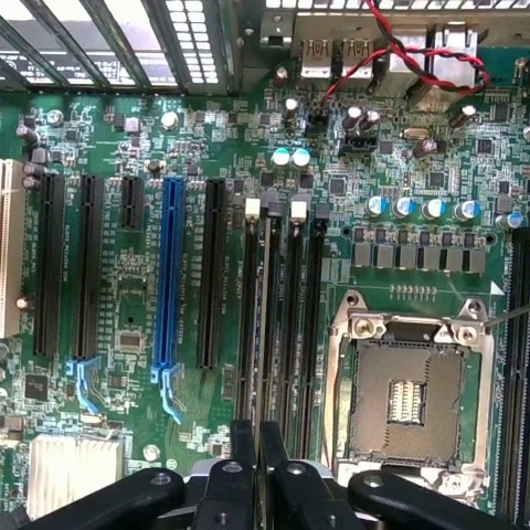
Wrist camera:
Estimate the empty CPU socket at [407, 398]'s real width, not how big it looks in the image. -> About 4.7 centimetres across.
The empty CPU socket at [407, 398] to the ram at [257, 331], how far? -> It comes to 7.8 centimetres.
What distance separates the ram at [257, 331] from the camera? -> The ram at [257, 331] sits about 20.9 centimetres away.
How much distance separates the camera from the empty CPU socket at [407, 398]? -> 20.6 centimetres, roughly.
